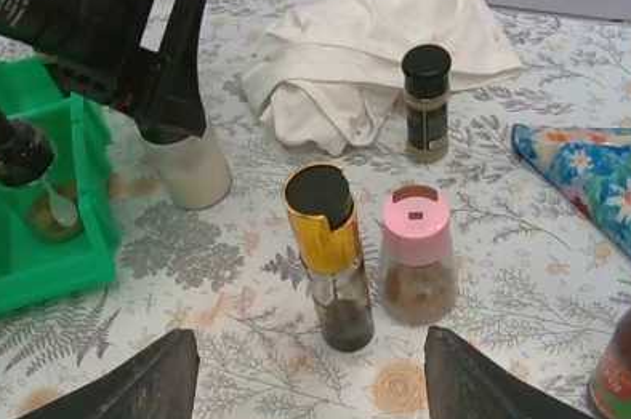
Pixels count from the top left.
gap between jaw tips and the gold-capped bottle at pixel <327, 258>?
242 millimetres, roughly.
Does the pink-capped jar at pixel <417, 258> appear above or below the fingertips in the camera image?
In the camera image, the pink-capped jar at pixel <417, 258> is above the fingertips.
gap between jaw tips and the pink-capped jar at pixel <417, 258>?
294 millimetres, roughly.
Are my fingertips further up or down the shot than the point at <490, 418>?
In the shot, the fingertips appear further up.
